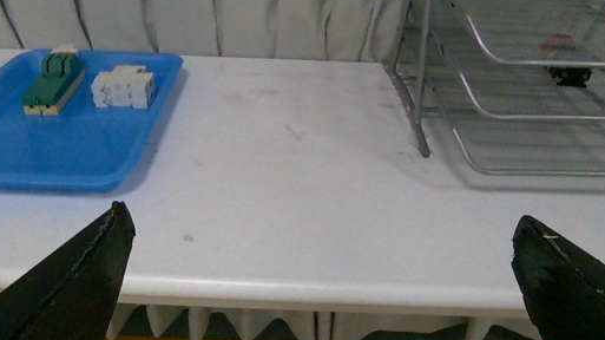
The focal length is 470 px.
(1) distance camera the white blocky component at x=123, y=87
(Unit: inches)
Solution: roughly 25.7 in
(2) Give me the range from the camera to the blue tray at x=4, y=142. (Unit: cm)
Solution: roughly 58.0 cm
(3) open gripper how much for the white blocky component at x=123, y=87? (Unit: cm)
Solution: roughly 8.6 cm
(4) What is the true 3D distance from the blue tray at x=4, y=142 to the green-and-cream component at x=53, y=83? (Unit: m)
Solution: roughly 0.118 m
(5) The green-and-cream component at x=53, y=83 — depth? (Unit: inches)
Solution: roughly 26.2 in
